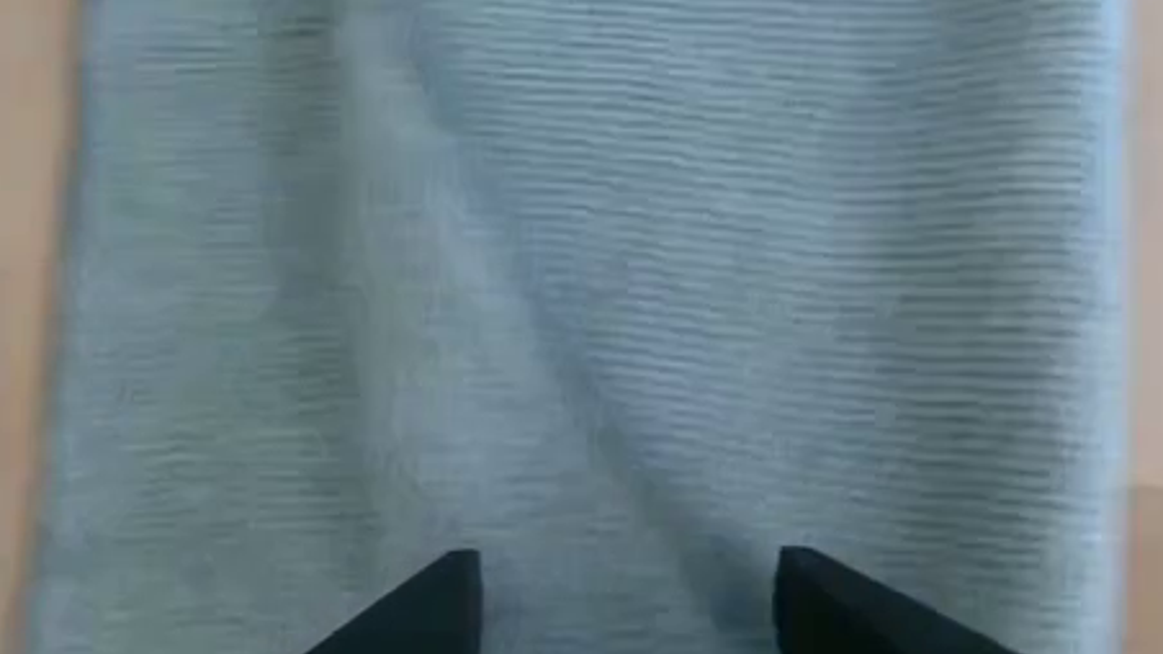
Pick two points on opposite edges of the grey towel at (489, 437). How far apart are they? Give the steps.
Physical span ≈ 16.4 cm
Opposite edges: (52, 437), (1120, 437)
Span in pixels = 1120 − 52 = 1068 px
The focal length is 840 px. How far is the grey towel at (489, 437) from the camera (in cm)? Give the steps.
Distance = focal length × physical span / span in pixels = 840 × 16.4 / 1068 = 12.9 cm
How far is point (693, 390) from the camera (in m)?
0.12
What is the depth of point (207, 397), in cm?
13.5
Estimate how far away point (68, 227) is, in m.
0.14
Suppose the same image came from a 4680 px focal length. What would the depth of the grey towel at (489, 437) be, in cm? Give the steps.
Distance = focal length × physical span / span in pixels = 4680 × 16.4 / 1068 = 71.9 cm
